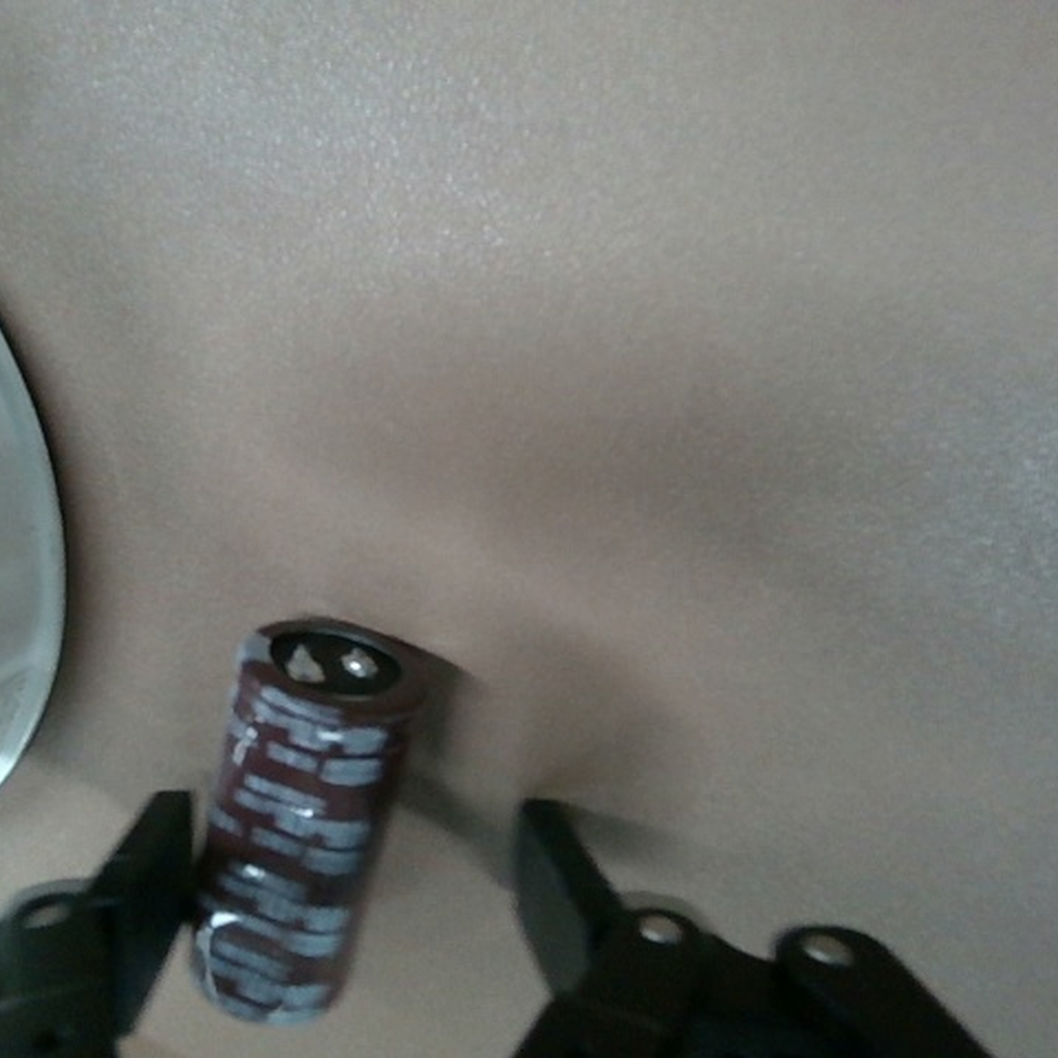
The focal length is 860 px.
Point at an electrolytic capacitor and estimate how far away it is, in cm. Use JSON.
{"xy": [314, 836], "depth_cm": 12.7}
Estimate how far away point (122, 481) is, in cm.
14.8
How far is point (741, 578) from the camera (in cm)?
13.0
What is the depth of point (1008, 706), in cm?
12.6
